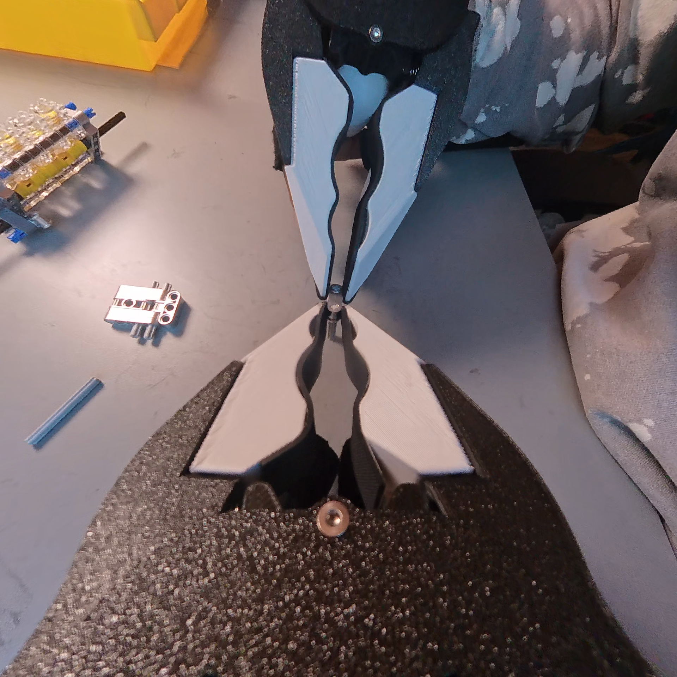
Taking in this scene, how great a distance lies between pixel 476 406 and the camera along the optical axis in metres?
0.081

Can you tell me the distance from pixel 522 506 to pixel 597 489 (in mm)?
160

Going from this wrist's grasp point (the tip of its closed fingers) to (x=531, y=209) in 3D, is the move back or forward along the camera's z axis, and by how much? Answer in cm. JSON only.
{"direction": "forward", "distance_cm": 10.4}

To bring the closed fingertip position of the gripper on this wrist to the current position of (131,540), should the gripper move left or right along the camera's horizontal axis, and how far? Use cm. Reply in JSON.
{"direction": "left", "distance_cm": 3.8}

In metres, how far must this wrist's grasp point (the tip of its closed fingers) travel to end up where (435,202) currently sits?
0.166

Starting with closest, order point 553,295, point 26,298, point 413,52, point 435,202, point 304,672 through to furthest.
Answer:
point 304,672 < point 413,52 < point 26,298 < point 553,295 < point 435,202

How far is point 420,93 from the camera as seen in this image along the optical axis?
129 mm

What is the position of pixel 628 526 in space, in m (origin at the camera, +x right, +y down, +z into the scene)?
(0.158, 0.103, 0.155)

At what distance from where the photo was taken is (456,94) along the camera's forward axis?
0.430ft

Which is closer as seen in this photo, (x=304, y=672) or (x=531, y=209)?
(x=304, y=672)

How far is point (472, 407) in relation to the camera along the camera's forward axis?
80 mm

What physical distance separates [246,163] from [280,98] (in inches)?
5.65

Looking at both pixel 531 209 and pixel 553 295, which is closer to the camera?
pixel 553 295

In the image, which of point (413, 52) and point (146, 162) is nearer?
point (413, 52)

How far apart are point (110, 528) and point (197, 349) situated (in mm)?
131

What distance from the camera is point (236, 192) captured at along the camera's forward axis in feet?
0.756

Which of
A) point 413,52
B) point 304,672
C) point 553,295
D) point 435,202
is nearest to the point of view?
point 304,672

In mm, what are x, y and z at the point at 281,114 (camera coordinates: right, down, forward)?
(-25, -98, 124)

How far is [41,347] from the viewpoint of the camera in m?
0.164

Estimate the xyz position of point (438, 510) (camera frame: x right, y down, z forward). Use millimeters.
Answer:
(21, 36, 59)

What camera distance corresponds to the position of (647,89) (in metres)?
0.236

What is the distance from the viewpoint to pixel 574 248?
0.766 ft

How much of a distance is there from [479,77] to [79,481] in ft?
1.187

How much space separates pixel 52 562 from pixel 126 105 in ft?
1.139

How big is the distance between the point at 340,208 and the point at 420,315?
0.371 ft

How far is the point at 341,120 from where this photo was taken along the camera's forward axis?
0.128m

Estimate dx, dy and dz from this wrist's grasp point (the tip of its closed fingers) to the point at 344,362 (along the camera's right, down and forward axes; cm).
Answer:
(0.4, 3.0, 2.7)
